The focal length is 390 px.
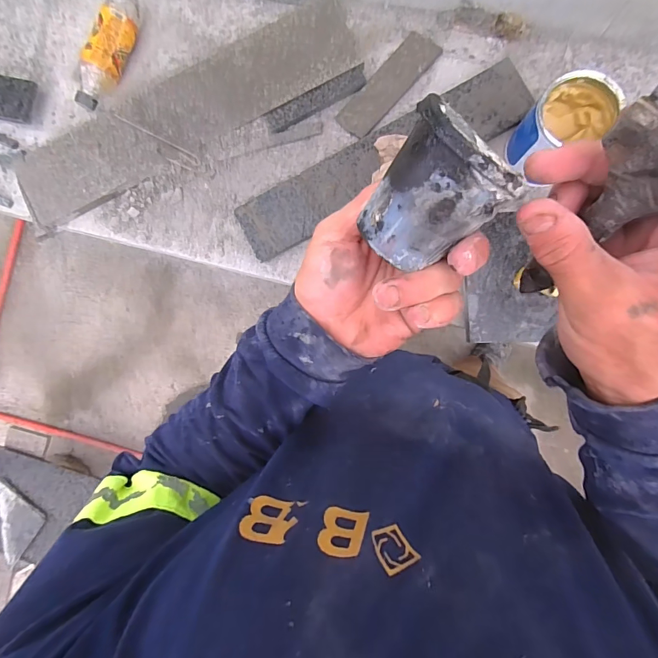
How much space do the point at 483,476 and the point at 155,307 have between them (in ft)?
4.439

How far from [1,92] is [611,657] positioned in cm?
92.3

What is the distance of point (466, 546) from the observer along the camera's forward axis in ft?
0.727

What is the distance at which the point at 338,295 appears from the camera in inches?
9.24

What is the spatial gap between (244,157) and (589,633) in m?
0.644

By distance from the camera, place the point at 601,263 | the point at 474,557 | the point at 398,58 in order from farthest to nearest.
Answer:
the point at 398,58 → the point at 474,557 → the point at 601,263

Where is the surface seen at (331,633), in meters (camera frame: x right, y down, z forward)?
(0.001, 0.122, 0.166)

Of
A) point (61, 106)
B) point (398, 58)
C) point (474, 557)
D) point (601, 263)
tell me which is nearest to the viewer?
point (601, 263)

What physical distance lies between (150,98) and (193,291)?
0.854 m

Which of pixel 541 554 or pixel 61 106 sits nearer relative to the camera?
pixel 541 554

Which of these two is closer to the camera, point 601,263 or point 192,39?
point 601,263

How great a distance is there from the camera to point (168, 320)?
4.658 ft

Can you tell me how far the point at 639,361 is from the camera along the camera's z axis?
17.2 centimetres

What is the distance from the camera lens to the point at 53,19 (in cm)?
62.9

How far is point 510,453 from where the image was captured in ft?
1.032

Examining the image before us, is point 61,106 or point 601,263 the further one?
point 61,106

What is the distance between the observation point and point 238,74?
0.591 meters

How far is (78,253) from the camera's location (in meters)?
1.391

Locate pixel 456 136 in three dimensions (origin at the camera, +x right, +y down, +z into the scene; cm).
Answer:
(5.2, -7.9, 15.6)

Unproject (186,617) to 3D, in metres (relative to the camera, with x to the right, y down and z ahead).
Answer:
(-0.061, 0.124, 0.178)

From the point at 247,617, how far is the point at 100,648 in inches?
2.47

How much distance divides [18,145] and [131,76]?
22.8cm

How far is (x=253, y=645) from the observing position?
16.4cm
